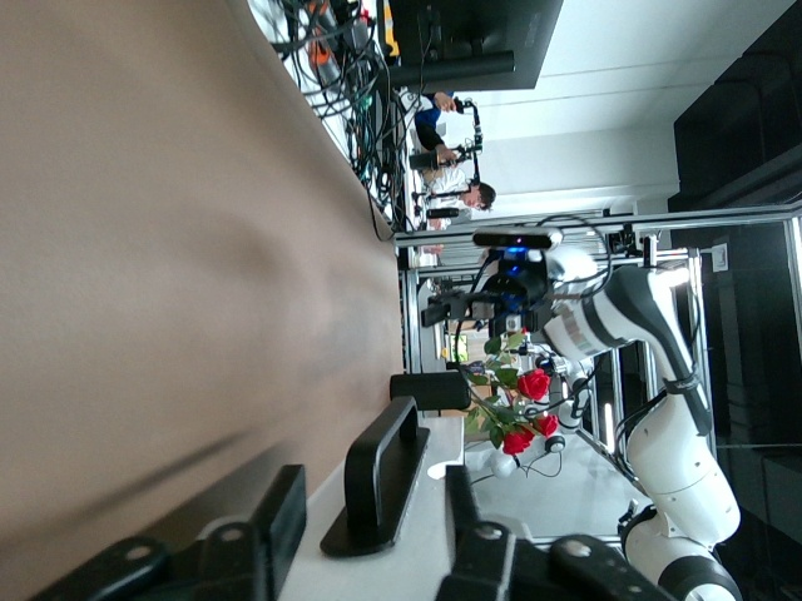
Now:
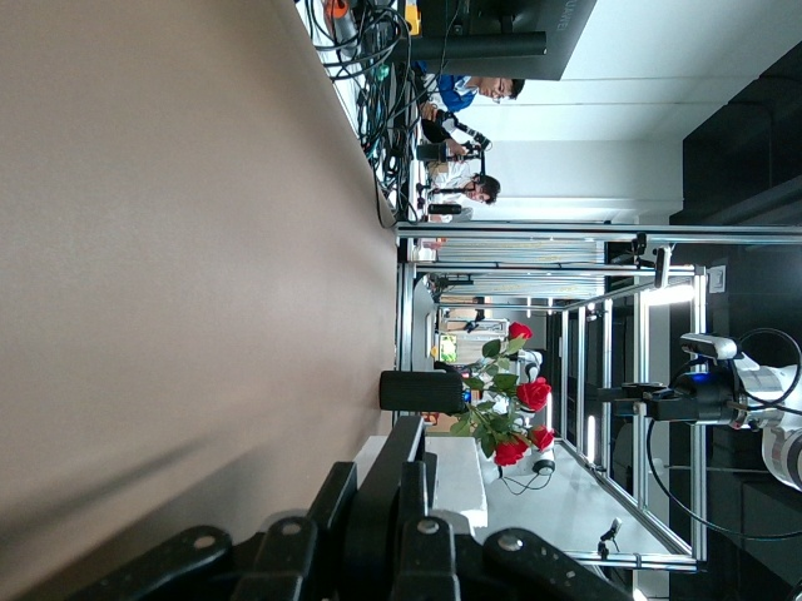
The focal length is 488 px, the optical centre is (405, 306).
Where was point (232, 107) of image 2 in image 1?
[239, 165]
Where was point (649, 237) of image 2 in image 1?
[636, 227]
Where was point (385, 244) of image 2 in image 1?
[384, 256]
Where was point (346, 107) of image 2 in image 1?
[336, 138]
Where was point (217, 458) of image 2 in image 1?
[251, 456]
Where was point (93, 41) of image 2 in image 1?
[139, 144]
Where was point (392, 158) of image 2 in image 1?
[384, 175]
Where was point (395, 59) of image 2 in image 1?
[379, 86]
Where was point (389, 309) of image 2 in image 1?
[393, 317]
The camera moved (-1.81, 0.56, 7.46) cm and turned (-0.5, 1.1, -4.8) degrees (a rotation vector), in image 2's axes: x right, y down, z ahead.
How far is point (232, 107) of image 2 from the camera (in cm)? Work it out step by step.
Match in image 1: (239, 165)
Lens distortion: small
With the camera's turn undone = (239, 165) rotated by (0.5, -1.1, 4.8) degrees = (241, 146)
Disparity in y = 146 - 107 = 39 px
Pixels from centre = 146 - 306 = -160 px
Depth = (focal length * move down - pixels from centre * move ahead) / disparity = (488 * 0.56 - (-160) * 7.46) / 39 = (273.28 - (-1193.6)) / 39 = 1466.88 / 39 = 37.6 cm
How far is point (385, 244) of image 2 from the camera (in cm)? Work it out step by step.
Match in image 1: (384, 256)
Lens distortion: small
With the camera's turn undone = (384, 256) rotated by (0.5, -1.1, 4.8) degrees = (379, 250)
Disparity in x = 379 - 385 = -6 px, too small to triangulate
Depth by eye ≈ 122.2 cm
